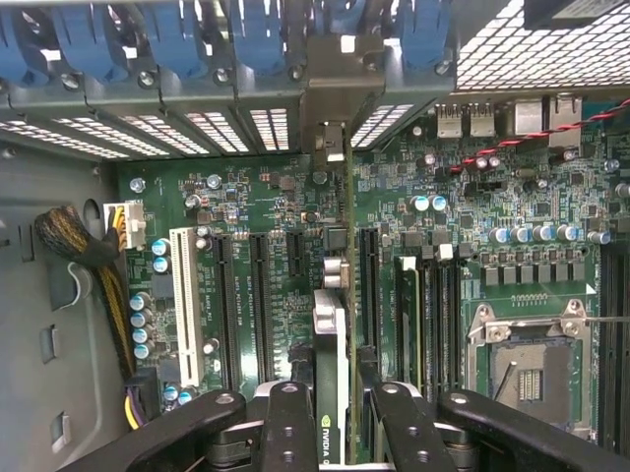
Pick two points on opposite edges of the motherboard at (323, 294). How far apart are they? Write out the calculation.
Physical size: about 28.2 cm
Opposite edges: (133, 311), (618, 268)
Size in the image = sqrt((618 - 133)^2 + (311 - 268)^2) = 487 px
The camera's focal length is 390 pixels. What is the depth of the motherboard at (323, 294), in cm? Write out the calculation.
Depth = focal length * physical size / size in the image = 390 * 28.2 / 487 = 22.6 cm
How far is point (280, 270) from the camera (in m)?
0.22
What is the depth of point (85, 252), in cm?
15.1
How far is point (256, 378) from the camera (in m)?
0.22
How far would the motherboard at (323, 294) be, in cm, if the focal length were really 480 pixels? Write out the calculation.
Depth = focal length * physical size / size in the image = 480 * 28.2 / 487 = 27.8 cm
